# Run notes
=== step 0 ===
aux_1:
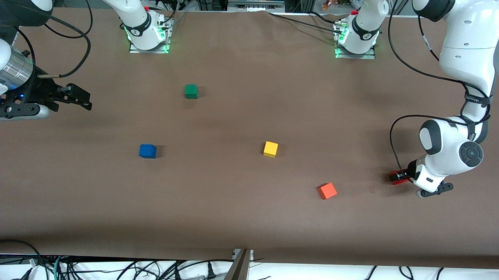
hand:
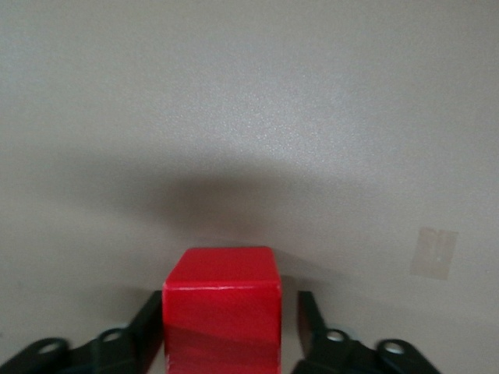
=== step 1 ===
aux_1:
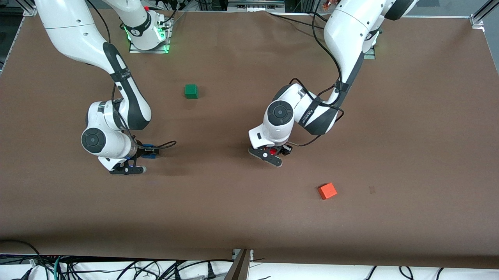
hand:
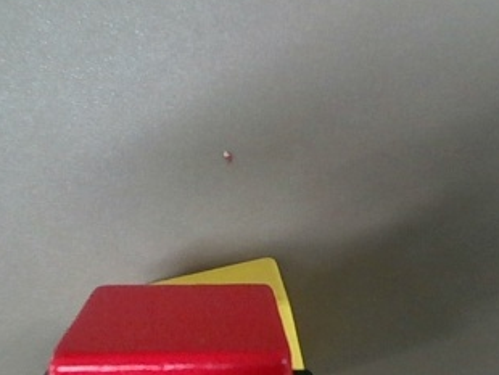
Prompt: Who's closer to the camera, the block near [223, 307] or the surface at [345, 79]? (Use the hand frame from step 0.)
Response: the block near [223, 307]

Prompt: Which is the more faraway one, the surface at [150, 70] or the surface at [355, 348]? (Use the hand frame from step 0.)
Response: the surface at [150, 70]

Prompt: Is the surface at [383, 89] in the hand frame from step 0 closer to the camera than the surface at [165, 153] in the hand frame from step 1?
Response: yes

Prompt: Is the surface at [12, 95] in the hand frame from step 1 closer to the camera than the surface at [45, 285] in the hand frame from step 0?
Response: no

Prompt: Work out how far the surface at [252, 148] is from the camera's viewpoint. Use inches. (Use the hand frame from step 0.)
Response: about 6.5 inches

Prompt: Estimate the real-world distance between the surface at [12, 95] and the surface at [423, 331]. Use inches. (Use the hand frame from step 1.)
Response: about 6.5 inches

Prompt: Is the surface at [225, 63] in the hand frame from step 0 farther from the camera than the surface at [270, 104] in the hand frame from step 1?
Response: no

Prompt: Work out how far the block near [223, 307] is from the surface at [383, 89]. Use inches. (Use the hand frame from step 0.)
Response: about 5.5 inches

